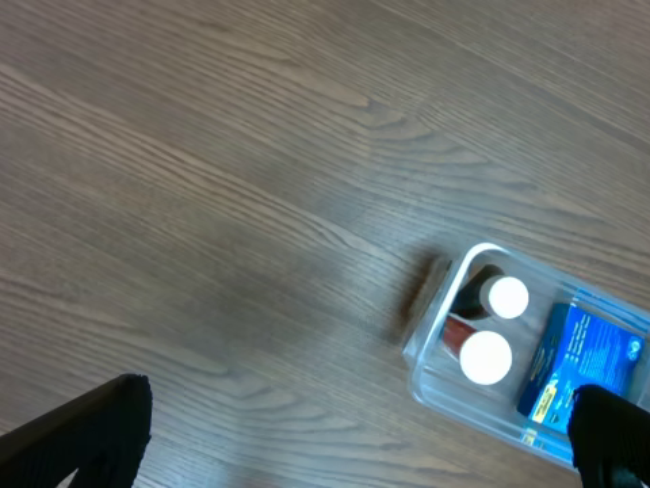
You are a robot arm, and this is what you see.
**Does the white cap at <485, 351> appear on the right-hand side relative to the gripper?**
yes

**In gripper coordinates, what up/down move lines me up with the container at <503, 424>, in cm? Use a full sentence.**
The up/down move of the end effector in its own frame that lines it up with the container at <503, 424> is 26.5 cm down.

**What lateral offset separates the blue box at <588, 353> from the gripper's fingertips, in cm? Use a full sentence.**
The horizontal offset in the image from the tool tip to the blue box at <588, 353> is 20.9 cm right.

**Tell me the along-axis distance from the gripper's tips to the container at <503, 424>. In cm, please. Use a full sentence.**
Only counting the approach direction, the container at <503, 424> is forward of the fingertip plane by 22.9 cm.

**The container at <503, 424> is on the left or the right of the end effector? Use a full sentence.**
With respect to the fingers, the container at <503, 424> is located on the right.

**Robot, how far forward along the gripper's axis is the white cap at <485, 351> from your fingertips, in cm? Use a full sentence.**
Looking down the gripper's axis, the fingertips are behind the white cap at <485, 351> by 15.3 cm.

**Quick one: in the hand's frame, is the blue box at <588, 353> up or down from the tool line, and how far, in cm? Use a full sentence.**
For the arm to point straight at the blue box at <588, 353>, its up/down shift in the end effector's frame is 19.2 cm down.

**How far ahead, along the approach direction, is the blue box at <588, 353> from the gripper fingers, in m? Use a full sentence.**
The approach-axis offset between the TCP and the blue box at <588, 353> is 0.245 m.

